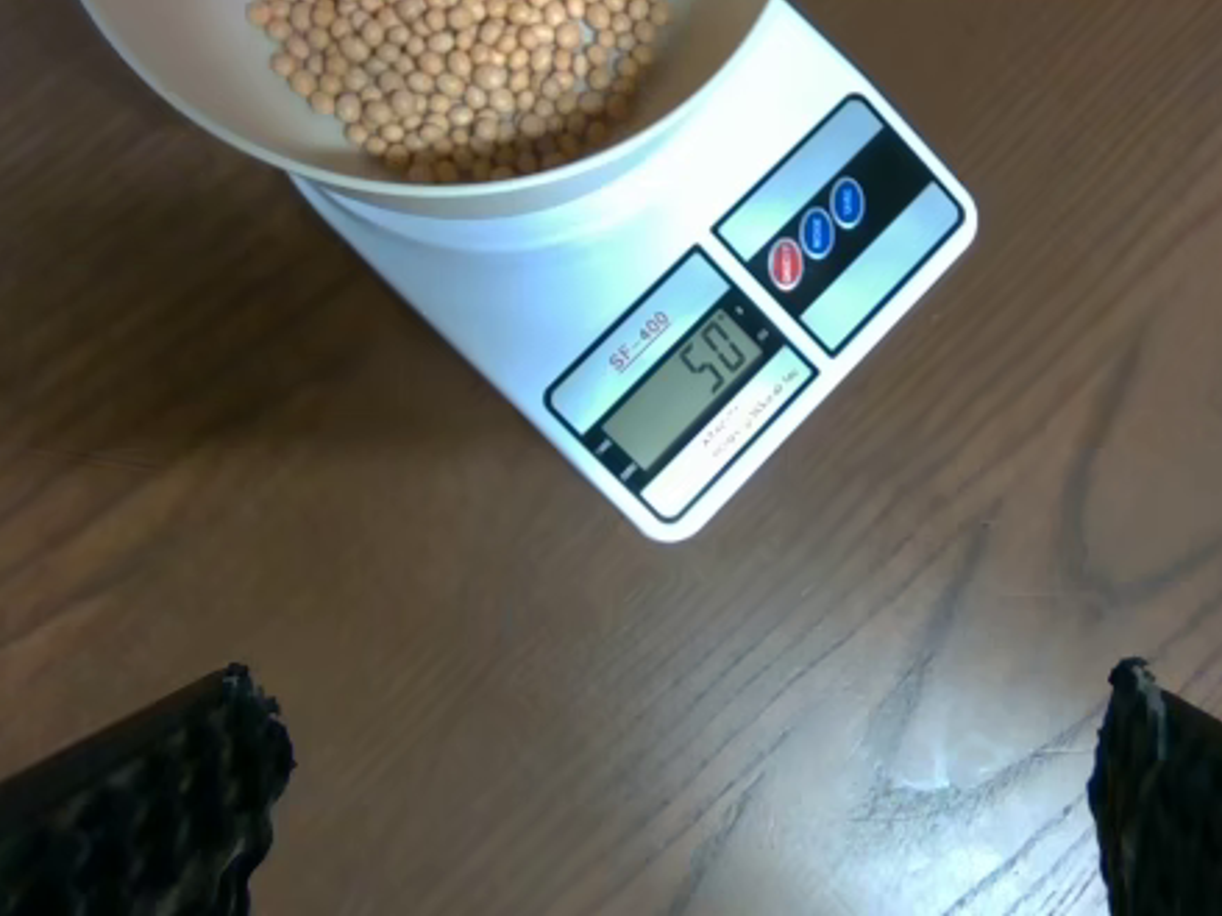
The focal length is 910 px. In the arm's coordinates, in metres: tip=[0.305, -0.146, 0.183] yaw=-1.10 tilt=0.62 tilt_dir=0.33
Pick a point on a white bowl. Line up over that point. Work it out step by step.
White bowl: pixel (165, 40)
Spot straight below the gripper: (634, 620)
Offset right in the image ≈ -0.112 m
Offset up in the image ≈ 0.135 m
Image right, in the arm's axes = (cos(yaw), sin(yaw)) = (cos(-1.10), sin(-1.10)) = (0.454, -0.891)
Image up, in the arm's axes = (-sin(yaw), cos(yaw)) = (0.891, 0.454)
Move = offset right × image right + offset up × image up = -0.112 × (0.454, -0.891) + 0.135 × (0.891, 0.454) = (0.069, 0.161) m
New position = tip + move = (0.305, -0.146) + (0.069, 0.161) = (0.374, 0.015) m
Length of the move = √(0.069² + 0.161²) = 0.175 m
Already lined up (within 0.02 m)? 0.175 ≥ 0.02, so no
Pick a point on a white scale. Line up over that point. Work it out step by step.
White scale: pixel (758, 304)
Spot straight below the gripper: (634, 620)
Offset right in the image ≈ 0.036 m
Offset up in the image ≈ 0.096 m
Image right, in the arm's axes = (cos(yaw), sin(yaw)) = (cos(-1.10), sin(-1.10)) = (0.454, -0.891)
Image up, in the arm's axes = (-sin(yaw), cos(yaw)) = (0.891, 0.454)
Move = offset right × image right + offset up × image up = 0.036 × (0.454, -0.891) + 0.096 × (0.891, 0.454) = (0.102, 0.012) m
New position = tip + move = (0.305, -0.146) + (0.102, 0.012) = (0.407, -0.134) m
Length of the move = √(0.102² + 0.012²) = 0.103 m
Already lined up (within 0.02 m)? 0.103 ≥ 0.02, so no
